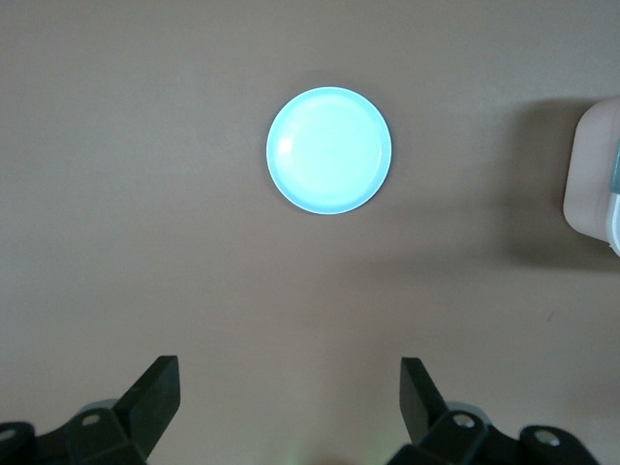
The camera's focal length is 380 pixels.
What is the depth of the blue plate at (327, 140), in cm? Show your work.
Actual span ≈ 18.5 cm
Edges: (328, 87), (328, 213)
Span in pixels = 213 − 87 = 126 px
Depth = focal length × actual span / span in pixels = 380 × 18.5 / 126 = 55.8 cm
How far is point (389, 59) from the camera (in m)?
0.55
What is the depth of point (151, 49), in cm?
56.1
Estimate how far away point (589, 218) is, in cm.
49.5
